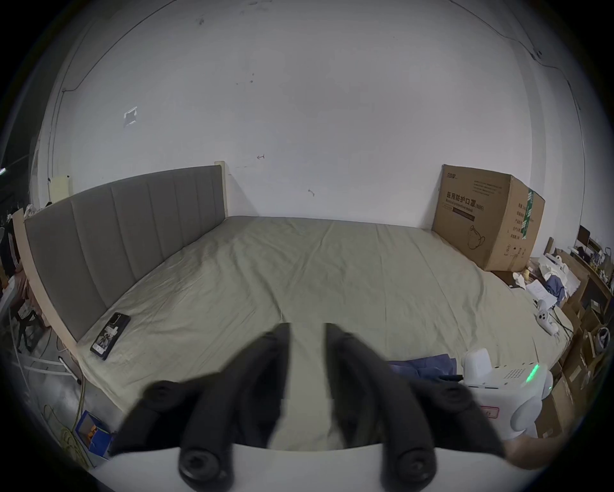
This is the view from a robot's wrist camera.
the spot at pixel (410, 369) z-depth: 0.25m
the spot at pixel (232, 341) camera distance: 0.32m
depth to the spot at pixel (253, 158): 1.04m
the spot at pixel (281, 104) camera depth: 0.89m
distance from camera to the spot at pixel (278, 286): 0.51m
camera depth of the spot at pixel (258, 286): 0.50m
